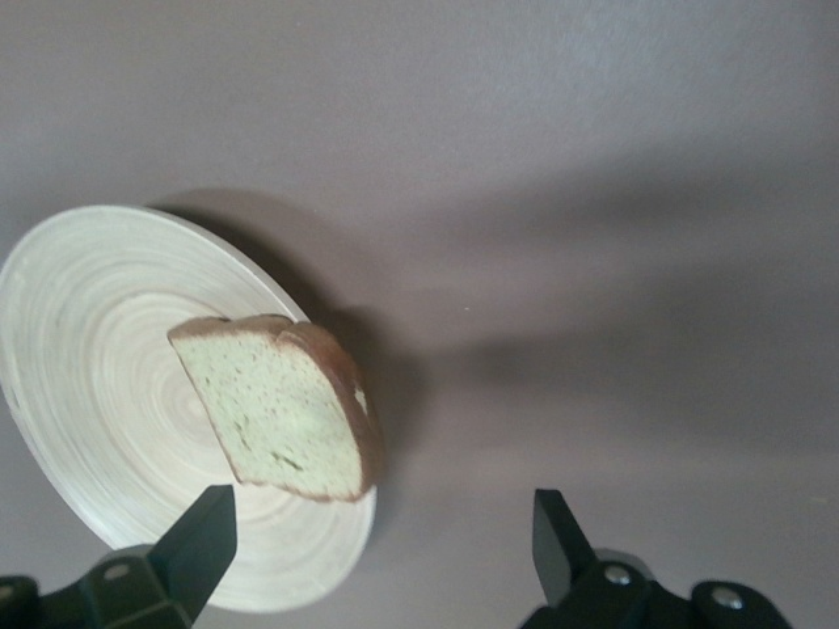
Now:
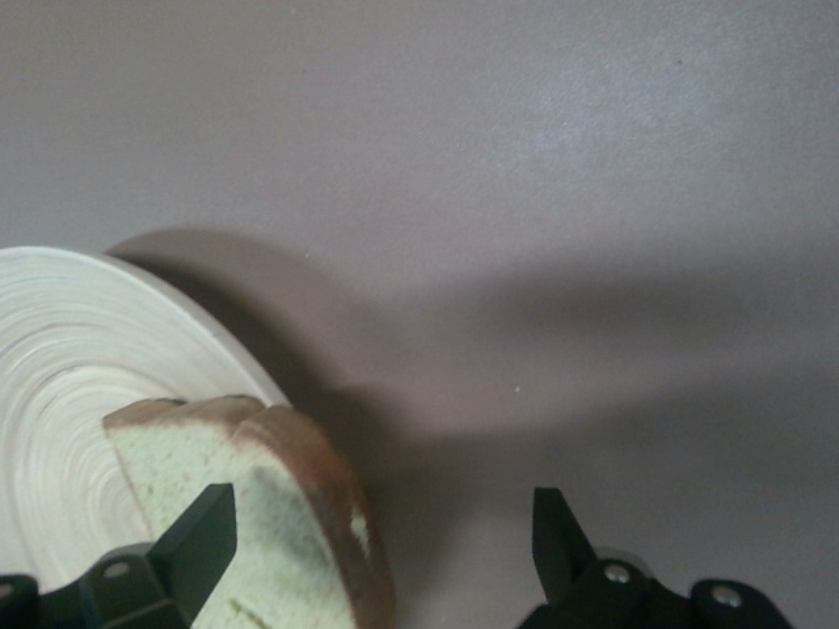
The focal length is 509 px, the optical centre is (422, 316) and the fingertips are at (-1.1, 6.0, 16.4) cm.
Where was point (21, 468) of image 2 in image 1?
[97, 370]
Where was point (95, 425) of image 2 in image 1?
[155, 336]
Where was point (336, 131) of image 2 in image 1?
[336, 111]
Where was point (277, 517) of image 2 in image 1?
[307, 392]
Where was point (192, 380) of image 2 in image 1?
[233, 304]
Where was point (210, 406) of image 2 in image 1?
[254, 322]
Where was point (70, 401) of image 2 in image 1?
[134, 319]
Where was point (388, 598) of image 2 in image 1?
[380, 441]
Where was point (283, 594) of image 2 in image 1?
[311, 442]
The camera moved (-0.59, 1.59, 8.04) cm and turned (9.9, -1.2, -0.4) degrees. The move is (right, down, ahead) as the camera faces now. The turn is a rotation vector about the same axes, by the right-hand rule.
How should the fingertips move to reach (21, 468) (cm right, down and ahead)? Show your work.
Same point in image 1: (97, 370)
Lens distortion: small
With the camera's turn undone = (97, 370) rotated by (-9.9, 1.2, 0.4) degrees = (101, 458)
Shift in x = 101 - 21 = 80 px
Pixels from centre = 101 - 422 = -321 px
Depth = (focal length · move right - pixels from centre · move ahead) / shift = (509 · (-0.59) - (-321) · 8.04) / 80 = (-300.31 - (-2580.84)) / 80 = 2280.53 / 80 = 28.5 cm
Right of the camera ≈ -22.7 cm
Down from the camera ≈ 8.6 cm
From the fingertips = (right, down, depth) - fingertips = (-22.7, 8.6, 28.5) - (-1.1, 6.0, 16.4) = (-21.6, 2.6, 12.1) cm
Between the fingers? no
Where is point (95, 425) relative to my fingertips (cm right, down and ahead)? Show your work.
Same point in image 1: (155, 336)
Lens distortion: small
With the camera's turn undone = (155, 336) rotated by (-9.9, 1.2, 0.4) degrees = (162, 423)
Shift in x = 162 - 95 = 67 px
Pixels from centre = 162 - 422 = -260 px
Depth = (focal length · move right - pixels from centre · move ahead) / shift = (509 · (-0.59) - (-260) · 8.04) / 67 = (-300.31 - (-2090.4)) / 67 = 1790.09 / 67 = 26.7 cm
Right of the camera ≈ -17.4 cm
Down from the camera ≈ 5.8 cm
From the fingertips = (right, down, depth) - fingertips = (-17.4, 5.8, 26.7) - (-1.1, 6.0, 16.4) = (-16.3, -0.2, 10.3) cm
Between the fingers? no
